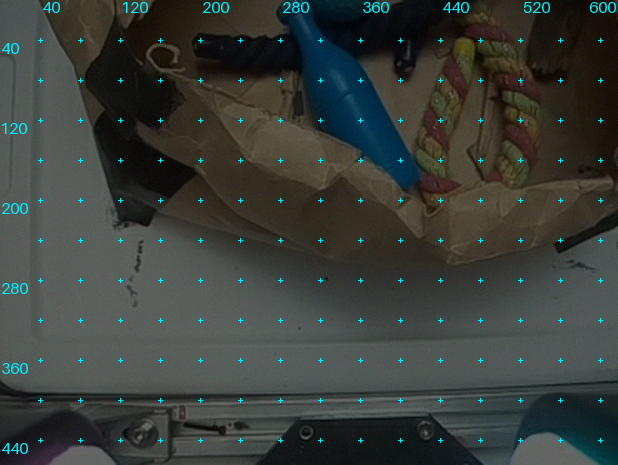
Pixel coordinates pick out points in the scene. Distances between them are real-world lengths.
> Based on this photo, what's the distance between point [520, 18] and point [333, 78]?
My estimate is 11.2 cm.
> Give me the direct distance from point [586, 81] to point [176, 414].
The distance is about 28.0 cm.
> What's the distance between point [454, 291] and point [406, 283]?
Roughly 2.7 cm.
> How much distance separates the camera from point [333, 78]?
Somewhere near 26.4 cm.
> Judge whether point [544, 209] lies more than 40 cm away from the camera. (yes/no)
no
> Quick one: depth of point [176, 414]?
Roughly 28.9 cm from the viewpoint.
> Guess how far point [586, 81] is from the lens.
27.2 cm or so.
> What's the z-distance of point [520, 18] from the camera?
Looks like 28.7 cm.
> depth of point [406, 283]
Depth: 29.4 cm.
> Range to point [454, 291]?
Roughly 29.4 cm.
